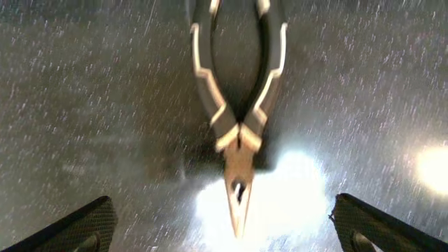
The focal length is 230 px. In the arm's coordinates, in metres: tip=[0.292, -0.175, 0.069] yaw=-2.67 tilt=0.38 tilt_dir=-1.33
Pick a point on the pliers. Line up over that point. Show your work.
Pliers: pixel (239, 135)
Spot straight below the gripper: (217, 171)
Offset right in the picture ≈ 0.012 m
Offset up in the picture ≈ 0.026 m
Picture right, in the arm's axes = (cos(yaw), sin(yaw)) = (cos(-2.67), sin(-2.67)) = (-0.891, -0.454)
Picture up, in the arm's axes = (-sin(yaw), cos(yaw)) = (0.454, -0.891)
Move = offset right * picture right + offset up * picture up = 0.012 * (-0.891, -0.454) + 0.026 * (0.454, -0.891) = (0.001, -0.029) m
New position = tip + move = (0.292, -0.175) + (0.001, -0.029) = (0.293, -0.204) m
Length of the move = sqrt(0.001^2 + (-0.029)^2) = 0.029 m
Already lined up (within 0.02 m)? 0.029 >= 0.02, so no
